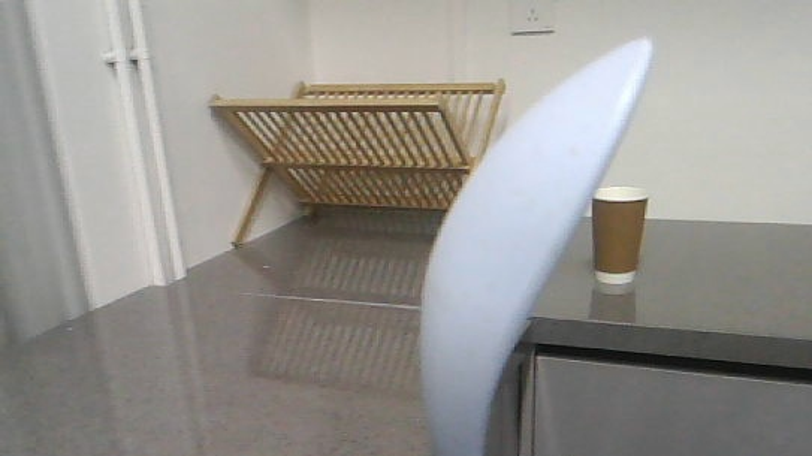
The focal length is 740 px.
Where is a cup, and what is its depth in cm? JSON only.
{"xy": [619, 208], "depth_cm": 107.6}
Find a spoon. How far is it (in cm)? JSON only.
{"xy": [510, 223], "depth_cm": 10.4}
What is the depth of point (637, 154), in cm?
148.8
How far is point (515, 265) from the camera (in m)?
0.103
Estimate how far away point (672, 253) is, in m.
1.271
